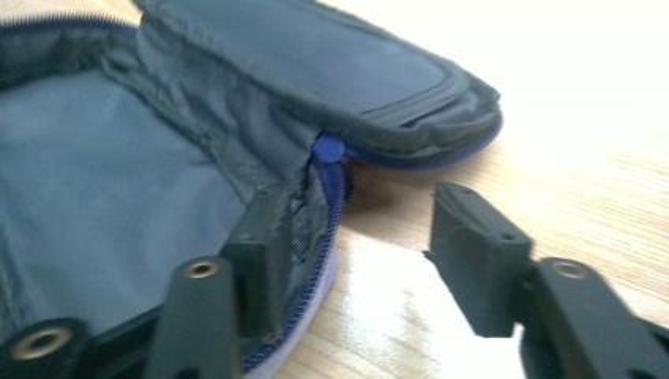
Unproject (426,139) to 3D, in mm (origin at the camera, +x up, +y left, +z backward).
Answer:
(17, -33, -122)

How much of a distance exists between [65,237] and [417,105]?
6.11 inches

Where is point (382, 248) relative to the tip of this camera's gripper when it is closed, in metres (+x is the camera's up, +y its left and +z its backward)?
(-0.018, -0.011, -0.030)

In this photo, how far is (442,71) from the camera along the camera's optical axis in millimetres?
152

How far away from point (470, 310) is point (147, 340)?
0.069m

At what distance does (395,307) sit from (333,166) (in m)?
0.058

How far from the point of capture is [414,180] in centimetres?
16.0

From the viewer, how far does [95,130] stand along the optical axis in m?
0.178

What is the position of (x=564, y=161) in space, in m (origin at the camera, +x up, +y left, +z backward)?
(0.013, -0.108, -0.160)

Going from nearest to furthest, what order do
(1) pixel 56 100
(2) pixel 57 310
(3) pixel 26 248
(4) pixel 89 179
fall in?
(2) pixel 57 310 < (3) pixel 26 248 < (4) pixel 89 179 < (1) pixel 56 100

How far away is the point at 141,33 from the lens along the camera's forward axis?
19.4 cm

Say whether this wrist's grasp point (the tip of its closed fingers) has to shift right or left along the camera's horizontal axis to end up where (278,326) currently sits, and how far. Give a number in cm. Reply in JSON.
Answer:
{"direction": "left", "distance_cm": 2.1}

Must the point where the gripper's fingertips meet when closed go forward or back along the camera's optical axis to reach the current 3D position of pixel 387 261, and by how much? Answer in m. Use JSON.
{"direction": "forward", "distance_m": 0.027}

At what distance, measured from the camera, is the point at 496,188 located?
0.155 meters

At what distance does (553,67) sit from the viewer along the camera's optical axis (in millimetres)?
198

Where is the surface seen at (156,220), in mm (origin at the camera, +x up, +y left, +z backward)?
(-13, 76, -147)

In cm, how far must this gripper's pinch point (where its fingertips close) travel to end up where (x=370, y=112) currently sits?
3.7

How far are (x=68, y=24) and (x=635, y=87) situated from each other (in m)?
0.313

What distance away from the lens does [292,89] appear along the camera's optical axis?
131 millimetres

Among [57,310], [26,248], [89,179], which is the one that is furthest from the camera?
[89,179]

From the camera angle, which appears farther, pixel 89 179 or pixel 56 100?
pixel 56 100

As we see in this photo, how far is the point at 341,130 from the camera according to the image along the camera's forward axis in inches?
4.78

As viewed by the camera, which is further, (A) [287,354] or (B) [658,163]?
(B) [658,163]

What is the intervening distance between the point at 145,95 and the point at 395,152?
147 millimetres

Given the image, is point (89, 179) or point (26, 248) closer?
point (26, 248)

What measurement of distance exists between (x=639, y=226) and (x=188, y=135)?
20.7 cm

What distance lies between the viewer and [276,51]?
0.159 metres
